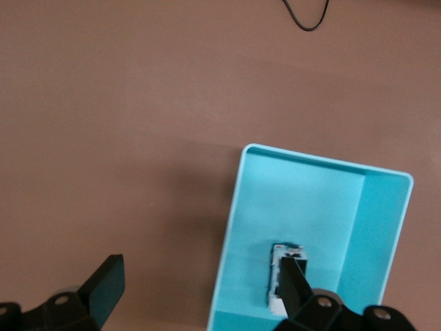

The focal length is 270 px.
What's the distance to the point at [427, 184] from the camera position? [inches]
around 18.6 in
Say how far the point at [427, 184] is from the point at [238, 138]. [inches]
around 13.7 in
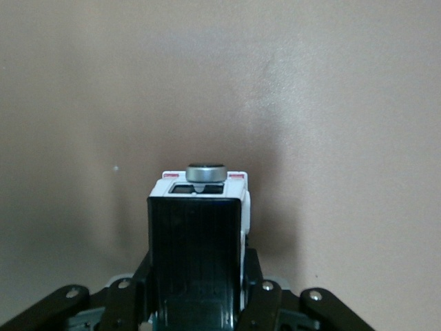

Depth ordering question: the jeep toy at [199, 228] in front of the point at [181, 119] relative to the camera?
yes
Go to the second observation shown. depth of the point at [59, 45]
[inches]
around 6.5 in
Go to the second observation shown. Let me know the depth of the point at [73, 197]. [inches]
around 7.0 in
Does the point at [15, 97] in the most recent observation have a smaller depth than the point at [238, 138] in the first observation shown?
yes
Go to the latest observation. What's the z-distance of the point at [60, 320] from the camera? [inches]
around 3.8 in
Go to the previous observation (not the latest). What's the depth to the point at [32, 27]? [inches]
around 16.8 in
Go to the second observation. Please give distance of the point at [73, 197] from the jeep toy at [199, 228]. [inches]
around 4.2 in
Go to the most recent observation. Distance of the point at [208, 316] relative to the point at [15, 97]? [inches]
around 7.0 in
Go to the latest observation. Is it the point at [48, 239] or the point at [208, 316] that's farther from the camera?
the point at [48, 239]
